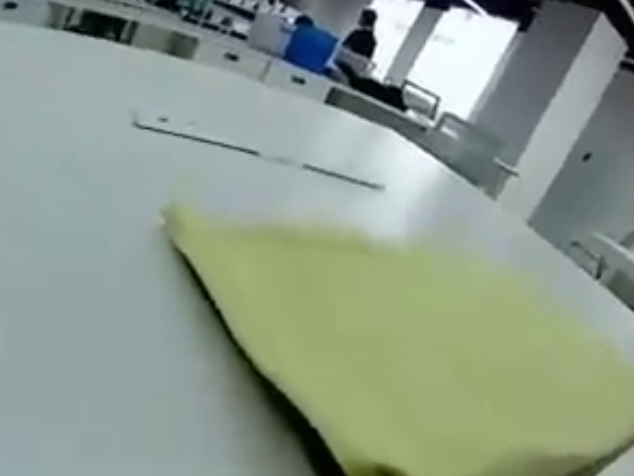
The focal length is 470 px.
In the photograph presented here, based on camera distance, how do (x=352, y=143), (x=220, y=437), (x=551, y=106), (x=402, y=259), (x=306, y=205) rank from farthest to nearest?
(x=551, y=106) → (x=352, y=143) → (x=306, y=205) → (x=402, y=259) → (x=220, y=437)

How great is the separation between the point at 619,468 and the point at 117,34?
494.1 cm

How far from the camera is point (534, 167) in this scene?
4326 millimetres

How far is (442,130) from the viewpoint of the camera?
9.899 ft

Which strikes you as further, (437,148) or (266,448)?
(437,148)

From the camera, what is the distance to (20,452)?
100 millimetres

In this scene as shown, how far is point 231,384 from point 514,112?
479.9 cm

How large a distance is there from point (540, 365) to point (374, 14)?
5302 mm

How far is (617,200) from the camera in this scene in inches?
170.23

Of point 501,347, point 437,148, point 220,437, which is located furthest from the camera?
point 437,148

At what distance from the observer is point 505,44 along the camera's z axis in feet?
17.018

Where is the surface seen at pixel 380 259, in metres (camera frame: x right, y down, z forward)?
(0.044, 0.015, 0.317)

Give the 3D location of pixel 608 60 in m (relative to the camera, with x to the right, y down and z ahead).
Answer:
(2.940, -2.021, 3.948)

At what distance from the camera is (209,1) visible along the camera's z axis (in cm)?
503.9

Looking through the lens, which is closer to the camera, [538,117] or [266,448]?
[266,448]

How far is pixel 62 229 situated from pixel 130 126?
0.213 metres

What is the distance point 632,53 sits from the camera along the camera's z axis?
414.1 cm

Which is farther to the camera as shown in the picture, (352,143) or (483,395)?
(352,143)

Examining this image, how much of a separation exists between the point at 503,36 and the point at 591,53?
1609 millimetres

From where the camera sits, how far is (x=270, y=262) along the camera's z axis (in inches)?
9.60

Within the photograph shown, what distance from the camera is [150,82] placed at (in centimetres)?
59.0

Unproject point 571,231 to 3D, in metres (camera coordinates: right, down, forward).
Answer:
(2.842, -0.156, 4.694)

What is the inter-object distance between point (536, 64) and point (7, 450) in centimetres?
502.7
